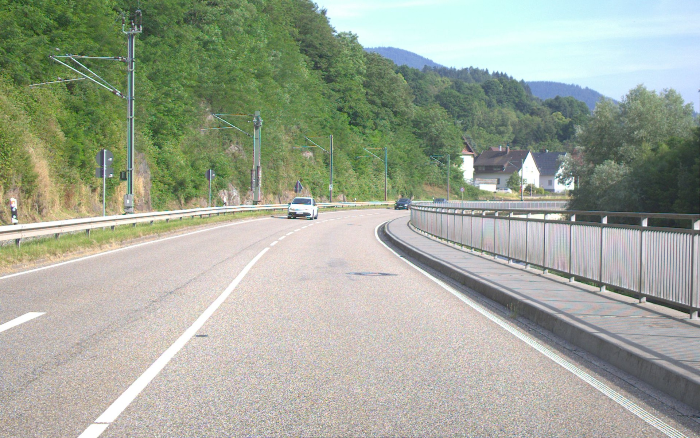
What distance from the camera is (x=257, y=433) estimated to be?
8024mm

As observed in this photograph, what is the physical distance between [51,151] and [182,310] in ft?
166

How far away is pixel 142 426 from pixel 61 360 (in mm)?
3401

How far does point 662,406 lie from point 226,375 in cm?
364

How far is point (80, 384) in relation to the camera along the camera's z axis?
32.7ft

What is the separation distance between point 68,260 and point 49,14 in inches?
1962

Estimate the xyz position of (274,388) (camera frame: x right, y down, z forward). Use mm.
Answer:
(-582, 1370, 9887)

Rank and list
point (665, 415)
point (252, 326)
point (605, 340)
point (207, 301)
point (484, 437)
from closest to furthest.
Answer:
1. point (484, 437)
2. point (665, 415)
3. point (605, 340)
4. point (252, 326)
5. point (207, 301)

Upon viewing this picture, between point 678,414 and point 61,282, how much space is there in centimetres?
1418

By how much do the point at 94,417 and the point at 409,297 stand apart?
1160 cm

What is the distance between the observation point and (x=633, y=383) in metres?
10.4

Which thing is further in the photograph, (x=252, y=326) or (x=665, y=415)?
(x=252, y=326)

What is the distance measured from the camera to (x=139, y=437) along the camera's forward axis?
25.9ft

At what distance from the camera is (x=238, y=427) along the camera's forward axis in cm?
817

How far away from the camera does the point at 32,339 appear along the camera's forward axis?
13018 mm

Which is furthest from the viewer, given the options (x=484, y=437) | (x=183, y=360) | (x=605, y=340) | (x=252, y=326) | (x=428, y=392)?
(x=252, y=326)

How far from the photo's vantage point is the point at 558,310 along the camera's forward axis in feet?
51.5

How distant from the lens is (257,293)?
20.0 meters

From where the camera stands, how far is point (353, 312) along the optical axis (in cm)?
1674

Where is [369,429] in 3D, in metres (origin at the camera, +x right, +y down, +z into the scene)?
(0.15, 1.40, 8.17)

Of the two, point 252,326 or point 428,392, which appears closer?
point 428,392

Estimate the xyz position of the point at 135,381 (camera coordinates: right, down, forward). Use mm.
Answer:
(-1725, 1349, 10147)

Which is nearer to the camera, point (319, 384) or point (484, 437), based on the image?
point (484, 437)
